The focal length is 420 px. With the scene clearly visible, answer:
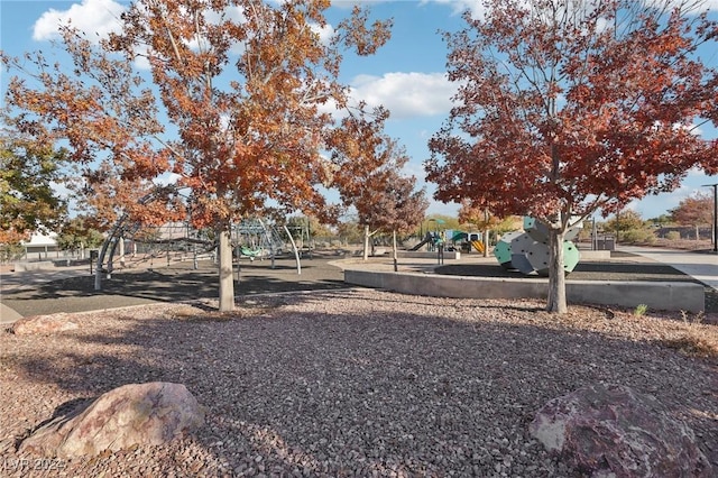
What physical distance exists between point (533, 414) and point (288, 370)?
2.60 m

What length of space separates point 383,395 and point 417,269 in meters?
13.0

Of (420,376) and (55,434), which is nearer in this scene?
(55,434)

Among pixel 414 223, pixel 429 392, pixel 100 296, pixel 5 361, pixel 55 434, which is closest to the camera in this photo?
pixel 55 434

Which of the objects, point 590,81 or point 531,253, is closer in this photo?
point 590,81

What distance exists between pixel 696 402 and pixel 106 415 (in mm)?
5040

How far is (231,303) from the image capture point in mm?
8969

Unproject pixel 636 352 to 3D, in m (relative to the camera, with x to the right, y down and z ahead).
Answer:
(3.42, 1.40, 5.23)

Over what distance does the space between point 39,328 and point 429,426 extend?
699 cm

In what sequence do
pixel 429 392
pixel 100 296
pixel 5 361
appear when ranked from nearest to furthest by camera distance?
1. pixel 429 392
2. pixel 5 361
3. pixel 100 296

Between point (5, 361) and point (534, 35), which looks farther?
point (534, 35)

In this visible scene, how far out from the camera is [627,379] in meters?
4.34

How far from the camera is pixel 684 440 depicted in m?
2.80

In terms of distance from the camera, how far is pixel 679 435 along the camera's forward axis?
2818 mm

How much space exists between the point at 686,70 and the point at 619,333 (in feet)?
13.8

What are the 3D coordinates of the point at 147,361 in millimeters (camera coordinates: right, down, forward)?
(-2624, 1524, 5262)

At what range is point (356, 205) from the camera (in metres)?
20.6

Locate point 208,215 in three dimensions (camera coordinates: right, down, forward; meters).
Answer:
(-2.71, -0.41, 7.61)

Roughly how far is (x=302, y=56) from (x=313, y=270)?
11.4 meters

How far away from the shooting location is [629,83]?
6395 mm

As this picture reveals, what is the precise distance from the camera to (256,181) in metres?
7.73

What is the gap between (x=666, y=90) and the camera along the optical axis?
6.62m

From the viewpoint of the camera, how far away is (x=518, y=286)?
9242mm
